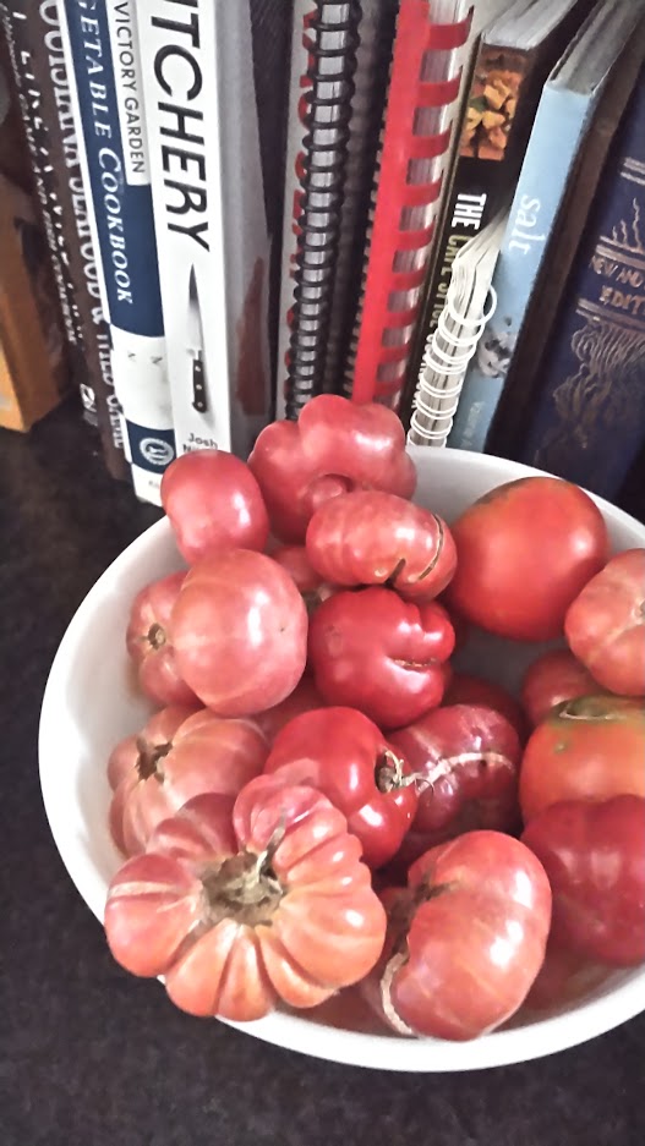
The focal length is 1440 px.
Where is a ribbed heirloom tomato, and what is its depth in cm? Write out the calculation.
Pixel: (247, 904)
Endpoints: (105, 924), (370, 887)
Apparent span = sqrt((370 - 105)^2 + (924 - 887)^2) = 268 px
True span: about 9.9 cm
Distance = focal length * true span / apparent span = 1440 * 9.9 / 268 = 53.2 cm
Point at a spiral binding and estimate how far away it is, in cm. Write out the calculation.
Pixel: (442, 368)
Endpoints: (420, 444), (488, 286)
Apparent span = sqrt((488 - 420)^2 + (444 - 286)^2) = 172 px
True span: about 8.7 cm
Distance = focal length * true span / apparent span = 1440 * 8.7 / 172 = 72.8 cm
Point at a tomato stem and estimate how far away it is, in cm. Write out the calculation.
Pixel: (244, 886)
Endpoints: (207, 924), (285, 829)
Apparent span = sqrt((285 - 207)^2 + (924 - 829)^2) = 123 px
True span: about 4.6 cm
Distance = focal length * true span / apparent span = 1440 * 4.6 / 123 = 53.9 cm
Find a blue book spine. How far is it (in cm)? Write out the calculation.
Pixel: (521, 255)
Endpoints: (466, 449), (569, 93)
Apparent span = sqrt((569 - 466)^2 + (449 - 93)^2) = 371 px
True span: about 17.1 cm
Distance = focal length * true span / apparent span = 1440 * 17.1 / 371 = 66.4 cm
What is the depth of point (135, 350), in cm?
75.8
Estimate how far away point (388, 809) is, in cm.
59.5
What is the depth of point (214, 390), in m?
0.76
